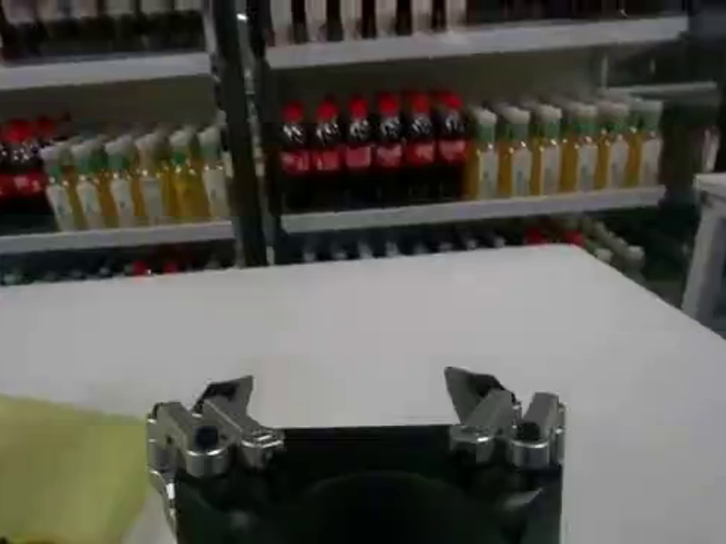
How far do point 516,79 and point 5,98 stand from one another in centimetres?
140.2

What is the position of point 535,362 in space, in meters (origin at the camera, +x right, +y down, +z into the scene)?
(0.144, 0.076, 0.415)

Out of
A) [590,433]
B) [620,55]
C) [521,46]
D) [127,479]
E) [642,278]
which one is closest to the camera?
[127,479]

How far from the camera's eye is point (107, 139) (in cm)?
115.5

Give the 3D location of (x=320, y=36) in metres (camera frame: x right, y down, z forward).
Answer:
(-0.093, -0.506, 1.055)

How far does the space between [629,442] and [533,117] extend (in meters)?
0.944

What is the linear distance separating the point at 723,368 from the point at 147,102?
1.385m

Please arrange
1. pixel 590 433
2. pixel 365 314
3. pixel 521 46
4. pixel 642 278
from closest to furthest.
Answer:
pixel 590 433, pixel 365 314, pixel 521 46, pixel 642 278

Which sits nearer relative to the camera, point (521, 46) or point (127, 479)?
point (127, 479)

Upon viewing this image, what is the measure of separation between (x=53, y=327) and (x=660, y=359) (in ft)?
1.924

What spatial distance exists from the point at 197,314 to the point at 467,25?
0.899 meters

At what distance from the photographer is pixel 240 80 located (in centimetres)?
94.1

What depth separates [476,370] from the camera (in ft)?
1.338

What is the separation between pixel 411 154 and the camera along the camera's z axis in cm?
111.0

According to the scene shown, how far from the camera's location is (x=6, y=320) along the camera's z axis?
1.730 feet

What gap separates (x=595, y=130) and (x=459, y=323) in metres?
0.844

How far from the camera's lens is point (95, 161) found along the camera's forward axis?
3.589 ft

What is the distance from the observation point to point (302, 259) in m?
1.304

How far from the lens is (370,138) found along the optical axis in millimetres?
1111

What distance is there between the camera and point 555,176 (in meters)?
1.139

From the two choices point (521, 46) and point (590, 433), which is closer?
point (590, 433)

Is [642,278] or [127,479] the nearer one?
[127,479]

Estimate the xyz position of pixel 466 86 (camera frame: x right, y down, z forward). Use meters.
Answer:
(0.282, -0.508, 1.363)
